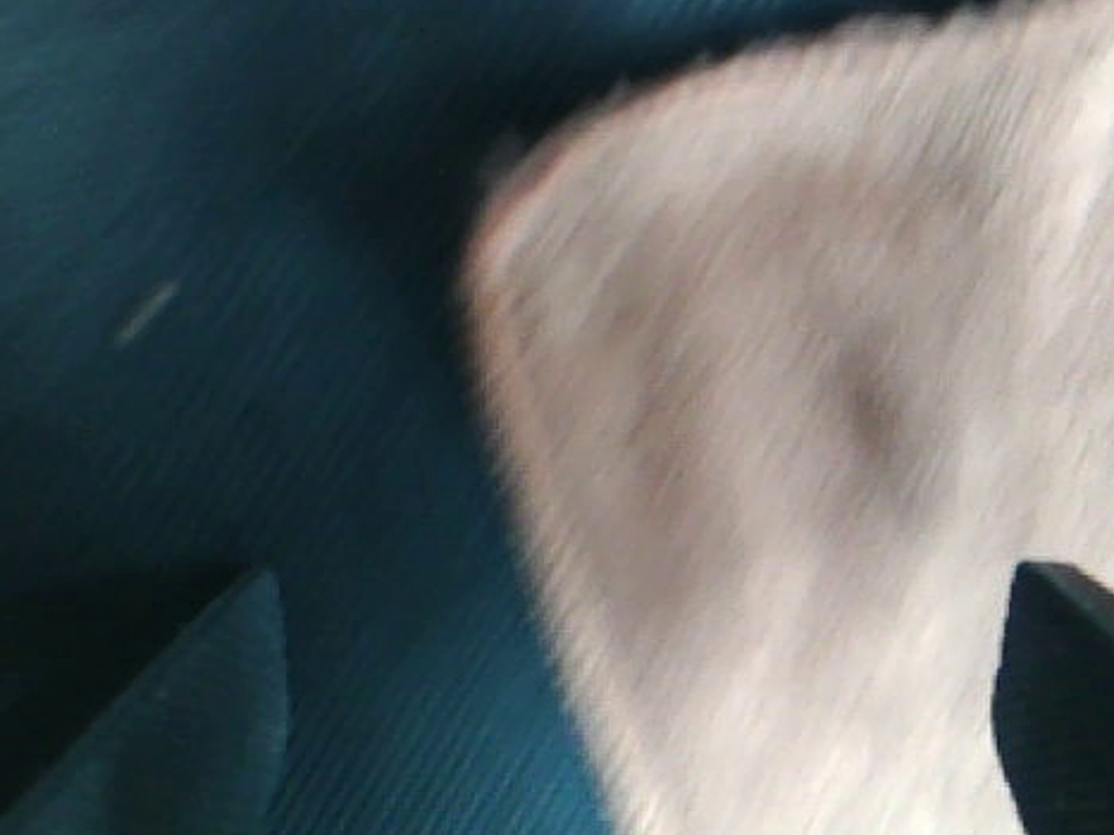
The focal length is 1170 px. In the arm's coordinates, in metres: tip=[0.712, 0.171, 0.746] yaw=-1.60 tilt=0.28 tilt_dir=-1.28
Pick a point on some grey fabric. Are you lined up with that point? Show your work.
Grey fabric: pixel (836, 289)
Spot straight below the gripper: (613, 594)
Error right in the image: about 0.025 m
Error up in the image: about 0.034 m
Image right, in the arm's axes = (cos(yaw), sin(yaw)) = (cos(-1.60), sin(-1.60)) = (-0.029, -1.000)
Image up, in the arm's axes = (-sin(yaw), cos(yaw)) = (1.000, -0.029)
Move = error right * image right + error up * image up = 0.025 * (-0.029, -1.000) + 0.034 * (1.000, -0.029) = (0.033, -0.026) m
Target = tip + move = (0.712, 0.171) + (0.033, -0.026) = (0.745, 0.145) m
Distance to move = sqrt(0.033^2 + (-0.026)^2) = 0.042 m
Lined up (within 0.02 m)? 0.042 >= 0.02, so no
